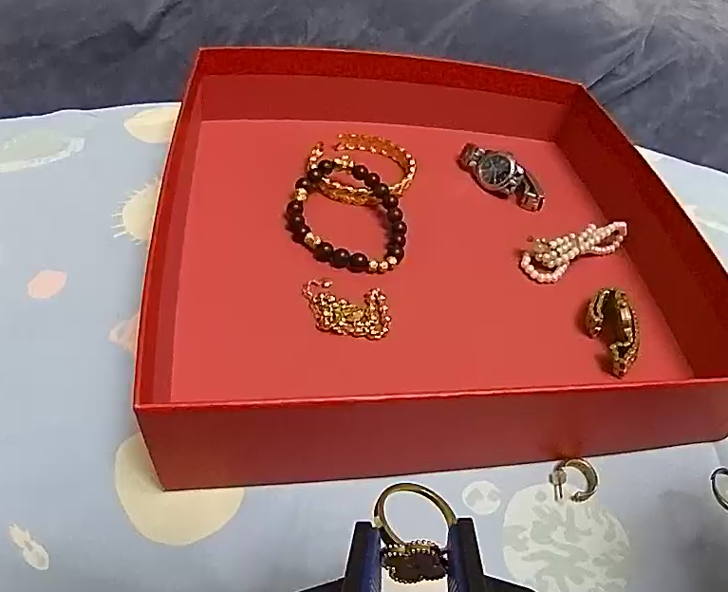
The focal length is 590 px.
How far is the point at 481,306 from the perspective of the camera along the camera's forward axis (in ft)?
0.86

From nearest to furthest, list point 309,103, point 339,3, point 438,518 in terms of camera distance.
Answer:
point 438,518 < point 309,103 < point 339,3

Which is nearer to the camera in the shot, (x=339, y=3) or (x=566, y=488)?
(x=566, y=488)

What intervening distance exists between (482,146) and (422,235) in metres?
0.11

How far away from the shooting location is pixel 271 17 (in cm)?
69.8

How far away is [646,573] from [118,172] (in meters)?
0.32

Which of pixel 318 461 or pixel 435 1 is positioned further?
pixel 435 1

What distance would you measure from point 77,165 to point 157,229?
0.488 ft

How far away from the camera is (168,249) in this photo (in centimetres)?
22.1

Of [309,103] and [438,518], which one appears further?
[309,103]

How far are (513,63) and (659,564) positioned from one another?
72.5cm

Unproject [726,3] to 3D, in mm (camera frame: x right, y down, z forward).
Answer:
(699, -635, 926)

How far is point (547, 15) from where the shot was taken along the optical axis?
73.6 cm

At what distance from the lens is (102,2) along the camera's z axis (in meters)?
0.65

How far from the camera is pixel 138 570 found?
0.16m

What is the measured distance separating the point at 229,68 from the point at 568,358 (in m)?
0.24

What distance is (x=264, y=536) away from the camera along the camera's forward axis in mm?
175

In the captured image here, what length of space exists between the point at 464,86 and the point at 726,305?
0.672 feet

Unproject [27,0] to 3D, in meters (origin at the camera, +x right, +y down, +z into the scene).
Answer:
(-0.451, -0.414, 0.623)

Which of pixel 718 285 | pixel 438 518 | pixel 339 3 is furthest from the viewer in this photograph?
pixel 339 3

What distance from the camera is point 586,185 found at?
35.0 centimetres

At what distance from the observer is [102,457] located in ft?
0.61

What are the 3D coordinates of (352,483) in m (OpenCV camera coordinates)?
(-0.004, 0.063, 0.193)
